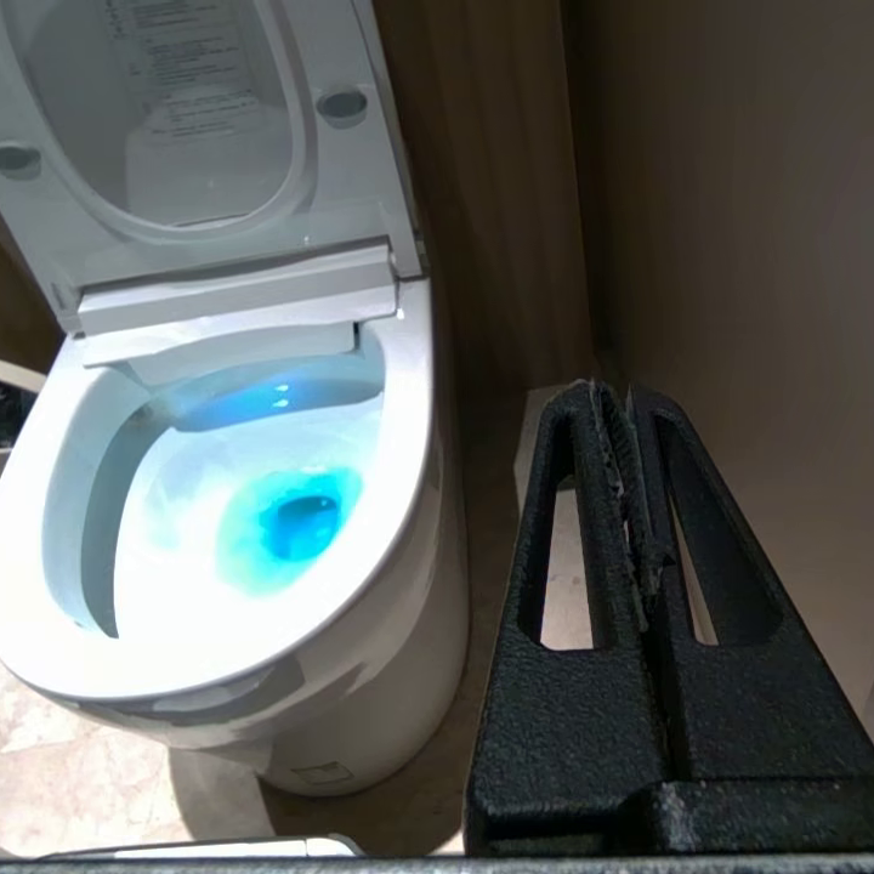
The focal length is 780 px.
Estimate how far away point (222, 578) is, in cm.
80.6
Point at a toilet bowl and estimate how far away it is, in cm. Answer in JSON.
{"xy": [223, 353], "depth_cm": 79.0}
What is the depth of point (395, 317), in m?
0.779
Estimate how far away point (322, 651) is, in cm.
56.0
